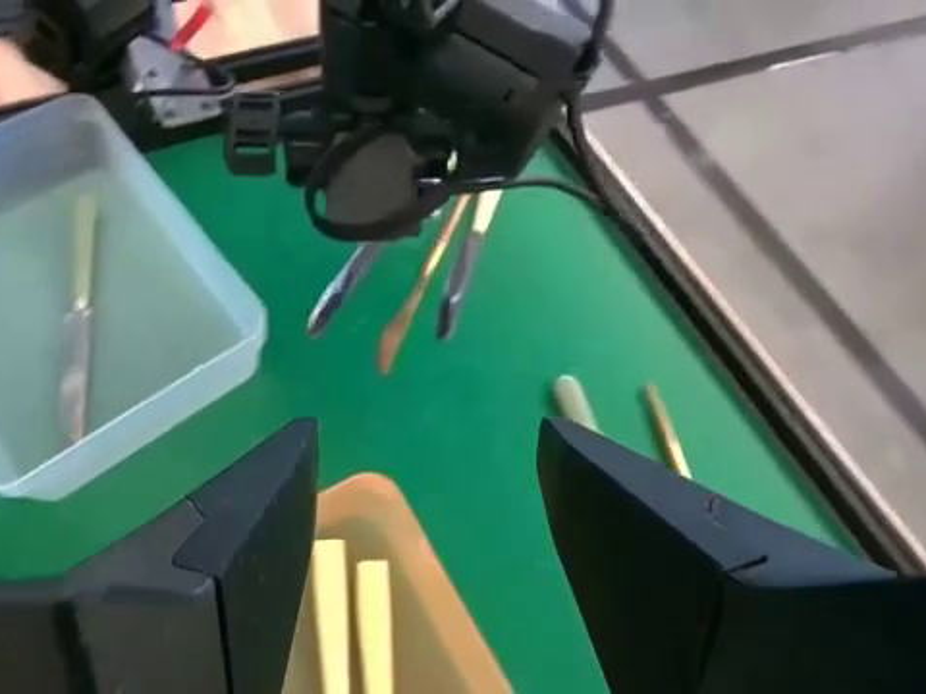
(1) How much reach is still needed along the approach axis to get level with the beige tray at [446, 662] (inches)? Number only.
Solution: 7.1
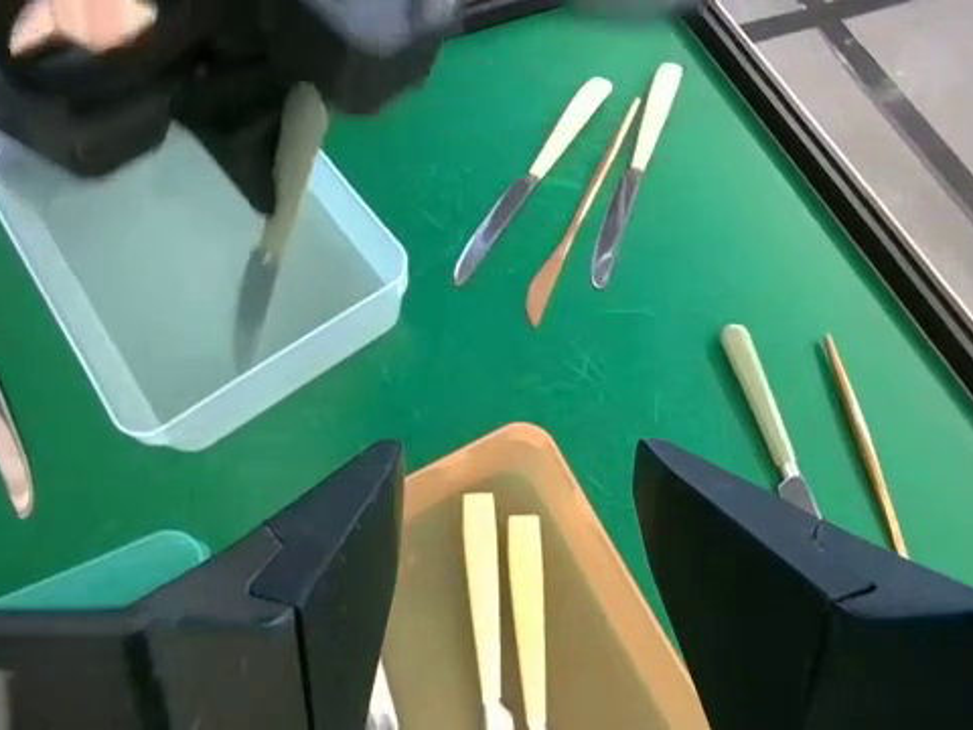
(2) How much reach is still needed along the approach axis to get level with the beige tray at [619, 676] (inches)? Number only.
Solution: 7.1
